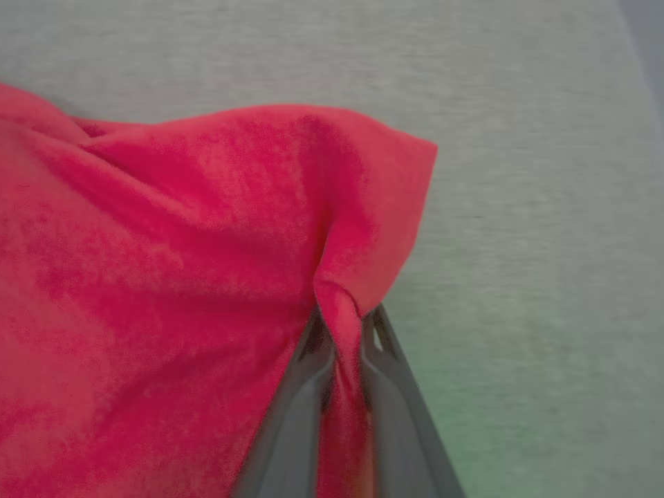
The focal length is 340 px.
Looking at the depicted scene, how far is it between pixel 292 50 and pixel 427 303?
127 millimetres

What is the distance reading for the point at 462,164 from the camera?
15.1 cm

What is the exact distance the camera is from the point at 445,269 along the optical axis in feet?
0.468

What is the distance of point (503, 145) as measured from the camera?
15.4cm

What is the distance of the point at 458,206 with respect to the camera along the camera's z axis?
14.8 cm

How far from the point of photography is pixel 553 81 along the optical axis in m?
0.161

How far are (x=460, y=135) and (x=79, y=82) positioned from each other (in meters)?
0.168

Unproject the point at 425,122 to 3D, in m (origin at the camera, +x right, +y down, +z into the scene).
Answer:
(0.042, -0.057, 0.152)

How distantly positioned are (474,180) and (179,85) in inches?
5.30

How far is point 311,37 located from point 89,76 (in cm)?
9.9

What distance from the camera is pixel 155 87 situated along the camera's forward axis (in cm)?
14.4

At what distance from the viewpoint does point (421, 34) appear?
163mm

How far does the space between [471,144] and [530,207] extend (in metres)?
0.038

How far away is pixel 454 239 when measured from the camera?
5.73 inches

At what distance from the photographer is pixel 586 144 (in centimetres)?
14.9

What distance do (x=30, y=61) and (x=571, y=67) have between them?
0.826 ft

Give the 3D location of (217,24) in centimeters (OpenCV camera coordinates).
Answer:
(-5.3, -10.4, 15.6)

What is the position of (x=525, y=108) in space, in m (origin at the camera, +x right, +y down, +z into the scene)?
(0.092, -0.066, 0.158)
